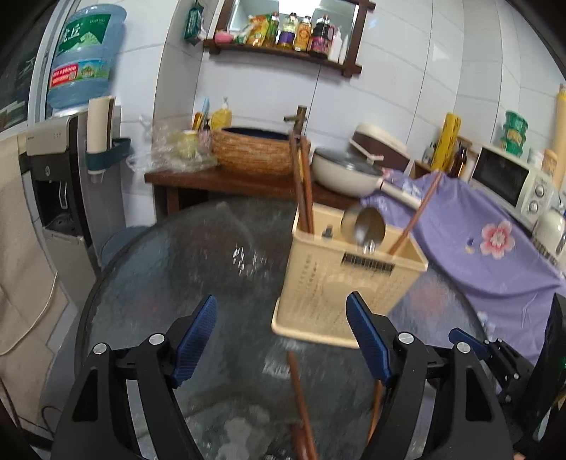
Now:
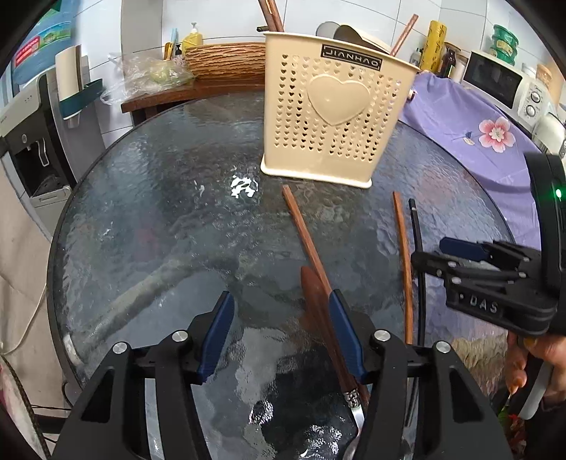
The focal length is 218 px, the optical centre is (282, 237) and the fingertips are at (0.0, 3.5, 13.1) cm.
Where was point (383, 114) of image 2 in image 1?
[388, 296]
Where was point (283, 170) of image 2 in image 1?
[290, 329]
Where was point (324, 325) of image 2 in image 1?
out of view
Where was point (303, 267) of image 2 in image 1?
[295, 424]
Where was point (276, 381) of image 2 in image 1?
out of view
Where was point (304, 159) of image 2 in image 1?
[309, 325]
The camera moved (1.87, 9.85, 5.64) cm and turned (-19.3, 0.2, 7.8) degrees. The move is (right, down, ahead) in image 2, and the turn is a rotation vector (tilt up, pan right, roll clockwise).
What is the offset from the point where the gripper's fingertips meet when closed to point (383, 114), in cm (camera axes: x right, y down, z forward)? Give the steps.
Match in image 1: (388, 296)
Lens distortion: too large to triangulate
Estimated depth ~ 16.6 cm
Right of the camera ~ 9.6 cm
Down from the camera ~ -11.8 cm
Offset = (right, down, depth) - fingertips = (9.6, -11.8, 16.6) - (0.0, 3.5, 13.1) = (9.6, -15.3, 3.5) cm
Between the fingers? no
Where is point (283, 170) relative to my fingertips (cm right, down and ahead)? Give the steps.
Match in image 1: (290, 329)
Lens distortion: too large to triangulate
Estimated depth ~ 23.5 cm
Right of the camera ~ 0.1 cm
Down from the camera ~ -7.6 cm
Offset = (right, down, depth) - fingertips = (0.1, -7.6, 23.5) - (0.0, 3.5, 13.1) = (0.1, -11.1, 10.4) cm
Between the fingers? no
